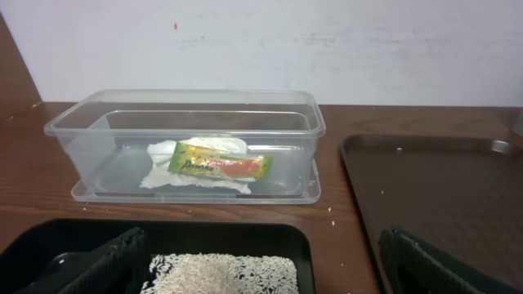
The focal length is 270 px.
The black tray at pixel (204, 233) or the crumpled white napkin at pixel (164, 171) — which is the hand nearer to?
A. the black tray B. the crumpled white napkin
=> A
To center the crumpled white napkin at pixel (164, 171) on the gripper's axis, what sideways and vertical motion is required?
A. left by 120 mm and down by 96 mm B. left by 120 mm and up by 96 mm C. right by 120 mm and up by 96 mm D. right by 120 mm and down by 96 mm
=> A
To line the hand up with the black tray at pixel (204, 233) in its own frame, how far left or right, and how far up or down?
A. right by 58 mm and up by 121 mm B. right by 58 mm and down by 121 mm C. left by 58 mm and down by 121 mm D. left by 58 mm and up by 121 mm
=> C
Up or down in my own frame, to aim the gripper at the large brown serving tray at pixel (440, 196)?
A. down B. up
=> A
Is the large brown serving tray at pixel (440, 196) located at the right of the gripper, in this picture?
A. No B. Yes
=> B
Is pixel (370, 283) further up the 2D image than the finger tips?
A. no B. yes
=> A
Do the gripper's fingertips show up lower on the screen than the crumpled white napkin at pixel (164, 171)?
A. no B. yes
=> B
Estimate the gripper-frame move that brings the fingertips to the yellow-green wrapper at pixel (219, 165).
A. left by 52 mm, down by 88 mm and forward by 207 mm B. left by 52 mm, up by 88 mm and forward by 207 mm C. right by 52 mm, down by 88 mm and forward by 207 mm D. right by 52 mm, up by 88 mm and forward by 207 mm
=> A
